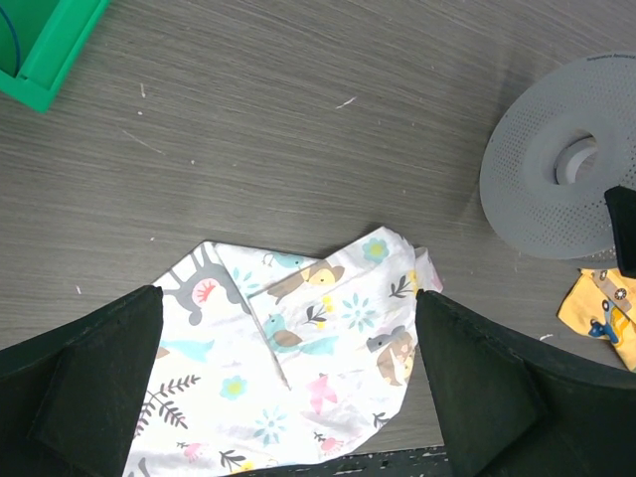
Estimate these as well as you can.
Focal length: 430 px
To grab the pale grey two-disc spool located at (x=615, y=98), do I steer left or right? Right.
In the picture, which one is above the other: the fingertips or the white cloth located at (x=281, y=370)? The fingertips.
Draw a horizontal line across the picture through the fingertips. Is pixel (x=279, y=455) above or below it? Below.
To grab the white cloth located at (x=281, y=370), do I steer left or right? Left.
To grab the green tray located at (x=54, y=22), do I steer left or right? Left.
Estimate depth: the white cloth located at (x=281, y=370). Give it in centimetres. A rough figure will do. About 41cm.
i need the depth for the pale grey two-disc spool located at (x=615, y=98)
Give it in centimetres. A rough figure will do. About 38cm.
